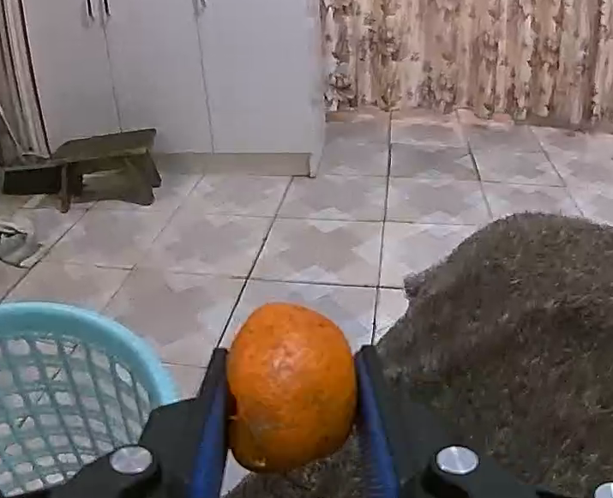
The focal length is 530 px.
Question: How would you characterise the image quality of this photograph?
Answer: The image is evenly lit but somewhat soft, with limited fine detail in the background.

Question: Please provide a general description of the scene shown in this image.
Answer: A gripper holds an orange fruit above a tiled floor, with a light blue plastic basket on the left and a shaggy, dark greyish-brown textile on the right. In the background are white cabinet doors, a small low stool and a floral-patterned curtain.

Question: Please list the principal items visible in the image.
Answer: Orange fruit, gripper, blue basket, shaggy textile, stool, cabinet, curtain, tiled floor

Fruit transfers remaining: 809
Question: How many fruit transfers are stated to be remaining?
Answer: 809 fruit transfers

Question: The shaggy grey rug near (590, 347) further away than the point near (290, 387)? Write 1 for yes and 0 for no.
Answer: 1

